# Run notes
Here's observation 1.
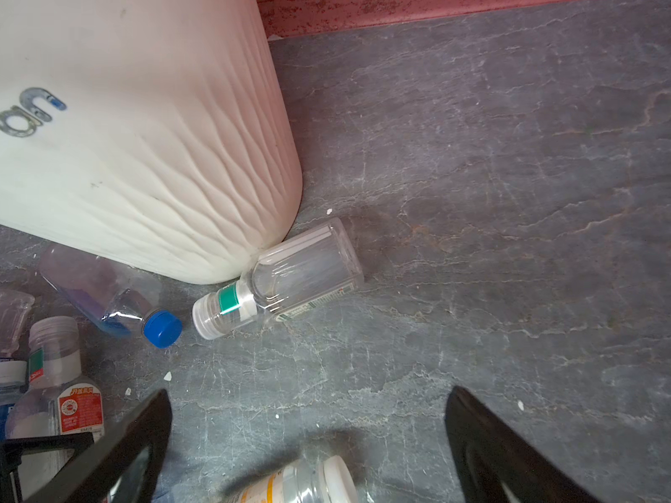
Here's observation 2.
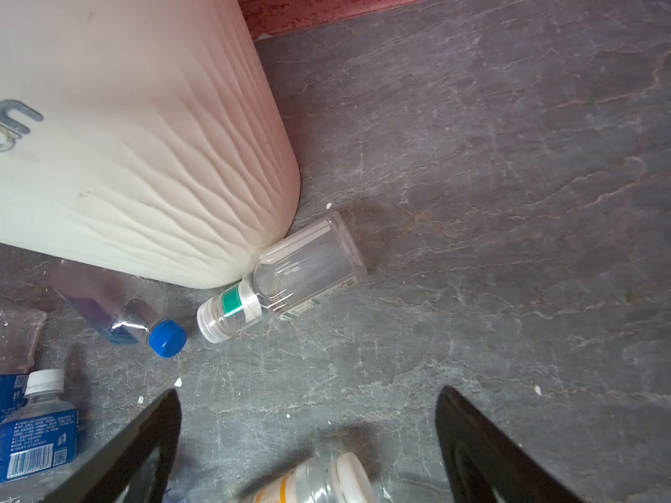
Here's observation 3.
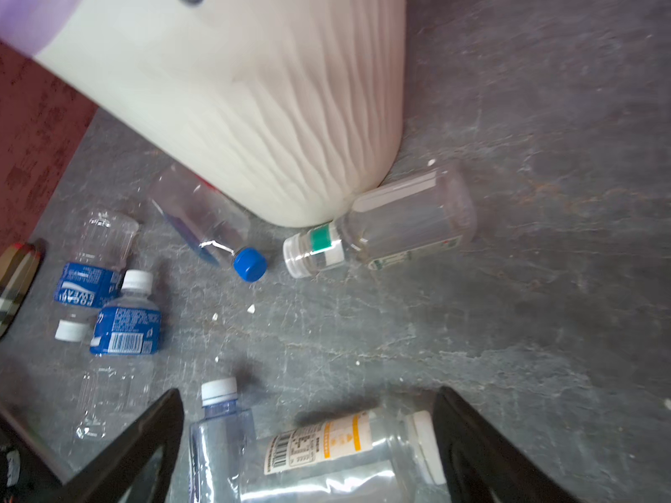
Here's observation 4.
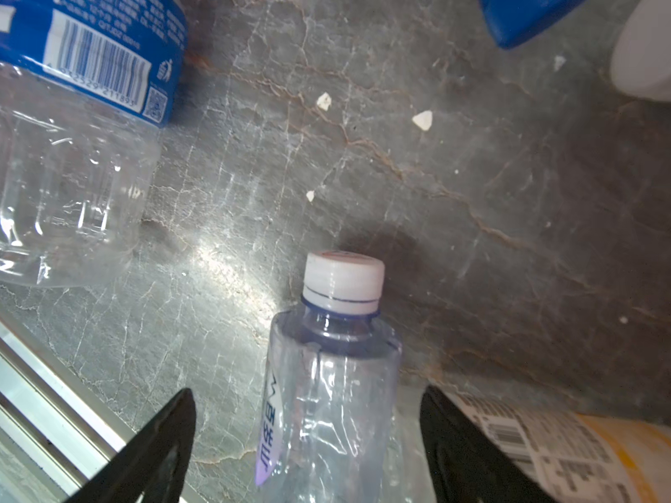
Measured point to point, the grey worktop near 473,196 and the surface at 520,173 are 0.02m apart.
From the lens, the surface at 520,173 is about 0.14m away.
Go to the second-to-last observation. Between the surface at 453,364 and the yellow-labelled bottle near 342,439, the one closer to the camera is the yellow-labelled bottle near 342,439.
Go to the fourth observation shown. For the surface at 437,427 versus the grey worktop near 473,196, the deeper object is the grey worktop near 473,196.
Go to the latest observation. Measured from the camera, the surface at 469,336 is 0.15m away.
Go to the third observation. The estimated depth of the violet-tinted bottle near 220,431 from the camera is 0.23m.
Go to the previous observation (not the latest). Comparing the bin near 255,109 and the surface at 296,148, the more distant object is the surface at 296,148.
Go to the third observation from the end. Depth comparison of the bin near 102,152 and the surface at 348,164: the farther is the surface at 348,164.
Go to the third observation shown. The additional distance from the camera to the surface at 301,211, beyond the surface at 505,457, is 0.21m.
